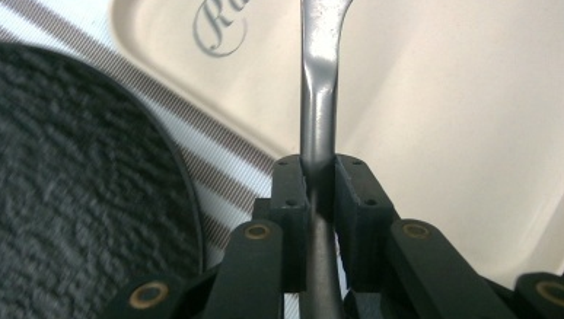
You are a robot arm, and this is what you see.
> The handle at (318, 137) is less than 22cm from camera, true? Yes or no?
yes
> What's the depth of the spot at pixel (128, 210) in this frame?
approx. 15.5cm
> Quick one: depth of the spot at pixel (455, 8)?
approx. 17.9cm
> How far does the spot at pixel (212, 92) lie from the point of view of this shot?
approx. 17.2cm
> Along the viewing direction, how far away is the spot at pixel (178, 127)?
approx. 17.3cm
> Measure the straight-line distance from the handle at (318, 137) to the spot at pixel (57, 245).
approx. 14.3cm
